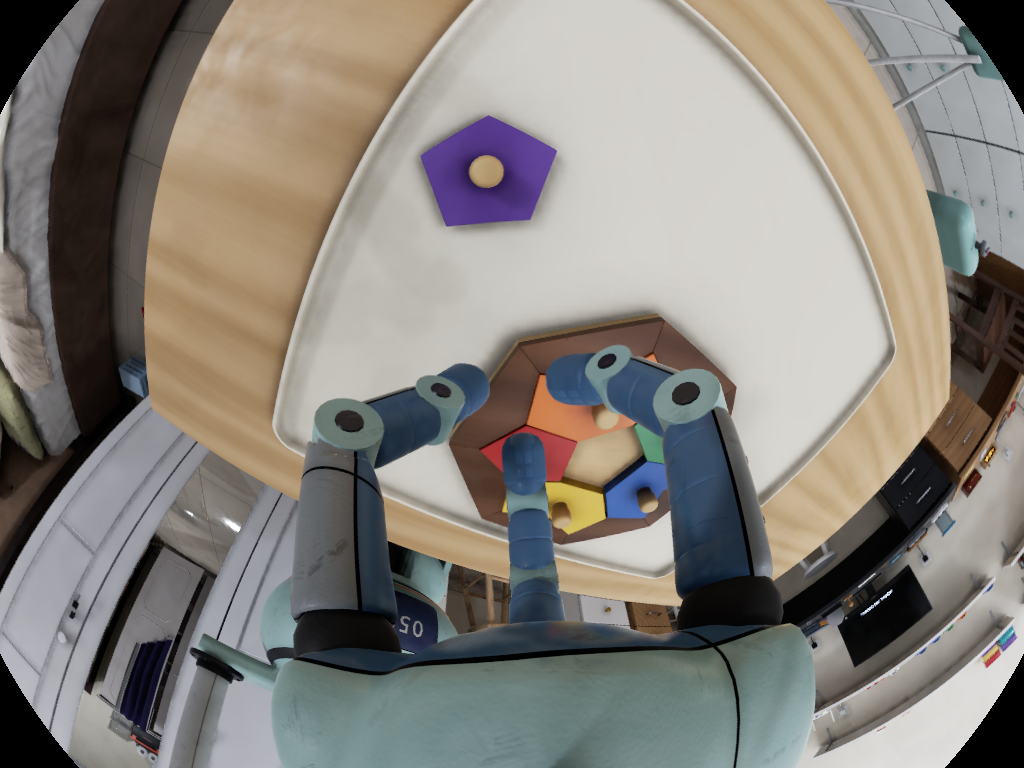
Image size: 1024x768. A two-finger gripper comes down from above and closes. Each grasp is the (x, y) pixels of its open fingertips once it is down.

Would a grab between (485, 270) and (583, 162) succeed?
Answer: No

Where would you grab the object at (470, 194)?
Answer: [[492, 105], [499, 235]]

